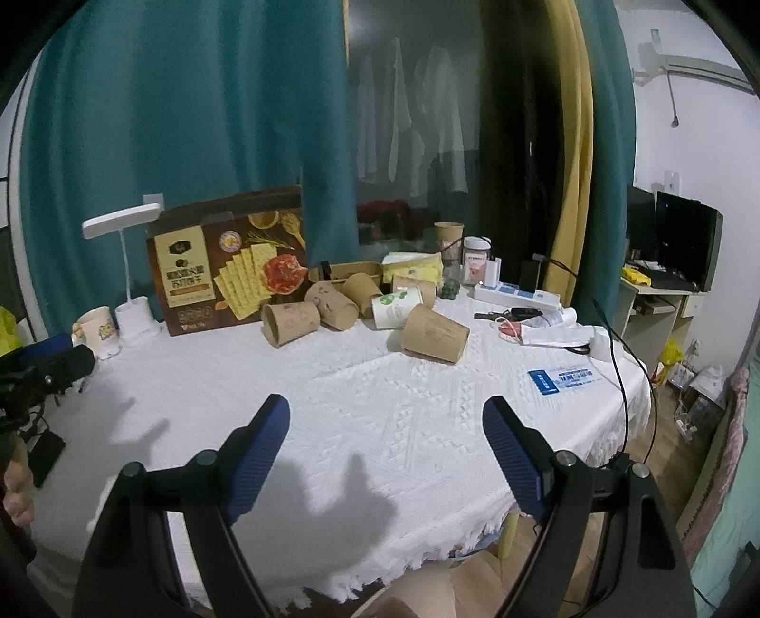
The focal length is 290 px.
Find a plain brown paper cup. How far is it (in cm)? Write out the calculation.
Position in the image: (286, 323)
Edges: (289, 303), (292, 340)
Span in the image = √((292 - 289)² + (340 - 303)²) = 37 px
Real span ≈ 6.4 cm
Distance = focal length · real span / span in the image = 290 · 6.4 / 37 = 50.2 cm
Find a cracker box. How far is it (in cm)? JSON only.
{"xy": [225, 258], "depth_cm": 49.8}
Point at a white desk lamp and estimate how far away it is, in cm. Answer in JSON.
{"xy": [136, 320], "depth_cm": 48.6}
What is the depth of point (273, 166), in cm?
57.1
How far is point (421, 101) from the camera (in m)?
1.067
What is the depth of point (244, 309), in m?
0.553
